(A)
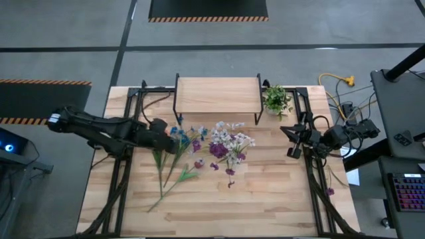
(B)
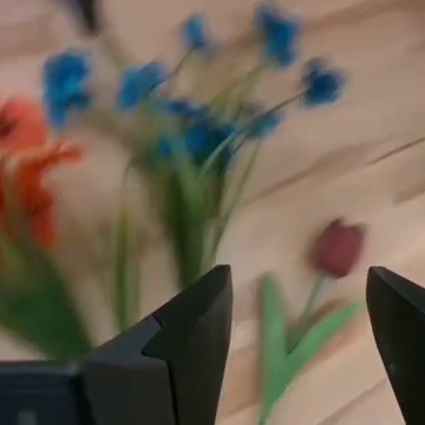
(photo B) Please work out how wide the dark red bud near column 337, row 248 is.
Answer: Maybe 4.5 centimeters.
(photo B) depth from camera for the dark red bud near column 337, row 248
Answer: The depth is 35.6 centimeters.
